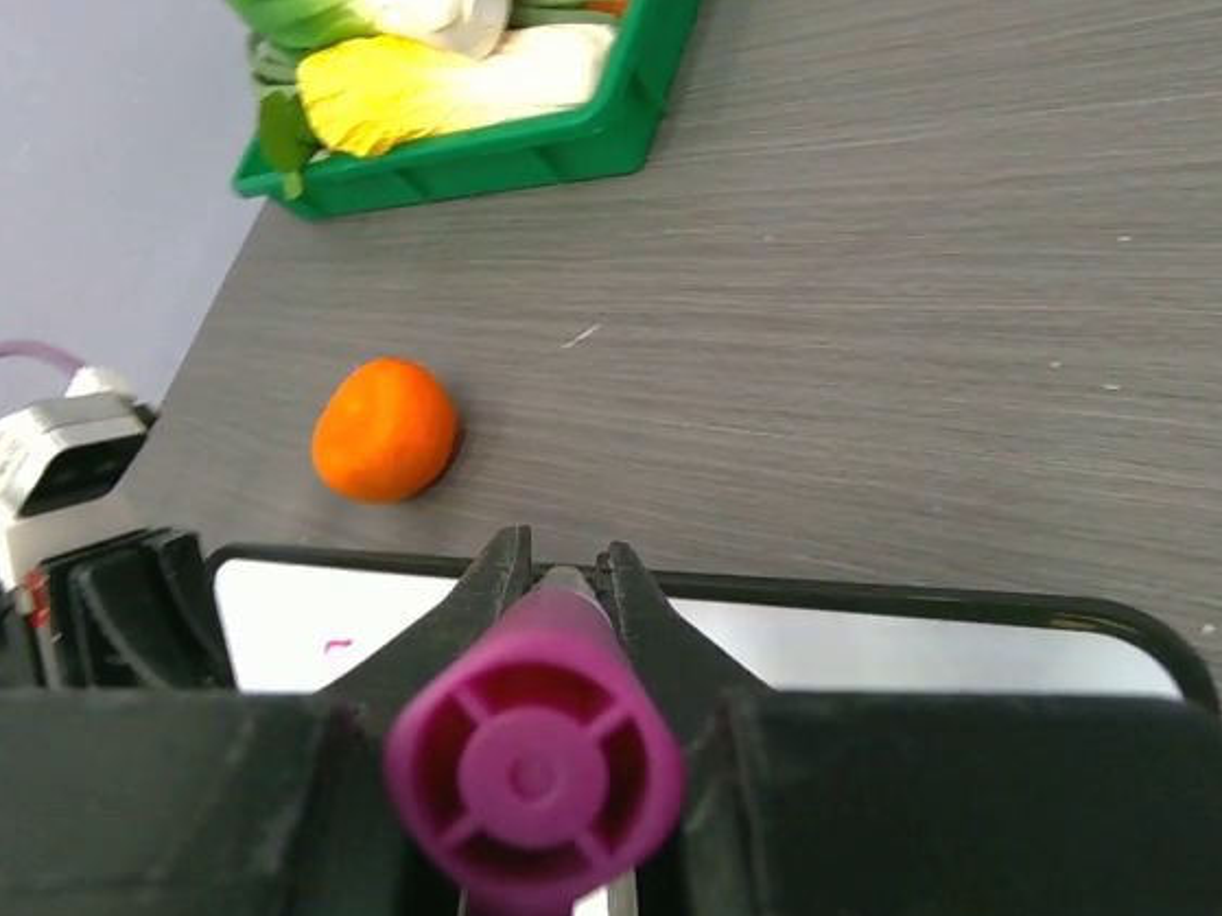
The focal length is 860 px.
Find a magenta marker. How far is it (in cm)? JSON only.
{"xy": [534, 759], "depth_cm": 5.3}
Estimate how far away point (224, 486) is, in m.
0.610
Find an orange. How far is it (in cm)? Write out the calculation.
Position in the image: (388, 429)
Edges: (350, 496), (425, 371)
Apparent size = sqrt((425 - 350)^2 + (496 - 371)^2) = 146 px
True size ≈ 7.9 cm
Depth = focal length * true size / apparent size = 860 * 7.9 / 146 = 46.5 cm
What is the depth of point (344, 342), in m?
0.596
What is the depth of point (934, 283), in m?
0.363
